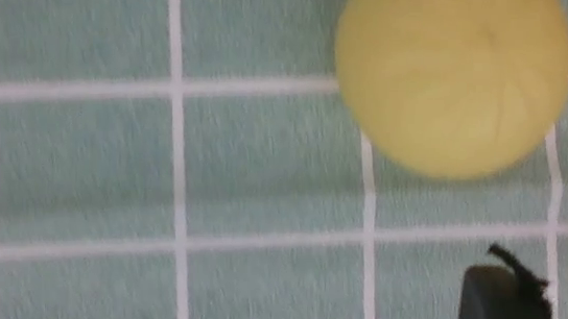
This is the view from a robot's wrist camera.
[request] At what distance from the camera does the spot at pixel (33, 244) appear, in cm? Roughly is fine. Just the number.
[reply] 24
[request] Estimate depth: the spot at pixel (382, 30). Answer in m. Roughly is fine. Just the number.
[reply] 0.21
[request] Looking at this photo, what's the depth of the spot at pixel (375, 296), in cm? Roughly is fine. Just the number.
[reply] 25
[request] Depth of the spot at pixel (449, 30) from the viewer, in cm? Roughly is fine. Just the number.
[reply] 21
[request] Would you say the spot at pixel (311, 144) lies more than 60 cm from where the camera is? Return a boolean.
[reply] false
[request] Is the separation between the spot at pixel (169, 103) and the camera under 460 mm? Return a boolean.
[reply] true
